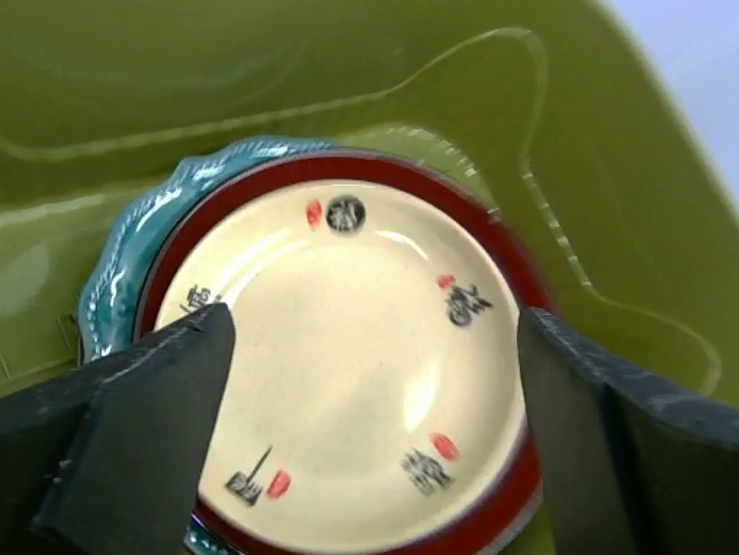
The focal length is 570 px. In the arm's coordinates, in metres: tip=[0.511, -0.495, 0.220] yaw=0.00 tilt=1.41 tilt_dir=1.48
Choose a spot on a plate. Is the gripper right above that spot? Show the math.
Plate: at (372, 459)
Spot straight below the gripper: (258, 399)
Gap right in the picture ~ 0.051 m
Gap up in the picture ~ -0.019 m
Picture right, in the arm's axes = (cos(yaw), sin(yaw)) = (cos(0.00), sin(0.00)) = (1.000, 0.000)
Picture up, in the arm's axes = (-sin(yaw), cos(yaw)) = (0.000, 1.000)
Move = gap right * picture right + gap up * picture up = 0.051 * (1.000, 0.000) + (-0.019) * (0.000, 1.000) = (0.051, -0.019) m
Target = tip + move = (0.511, -0.495) + (0.051, -0.019) = (0.562, -0.514) m
Distance to move = sqrt(0.051**2 + (-0.019)**2) = 0.054 m
Lined up (within 0.02 m)? 0.054 >= 0.02, so no
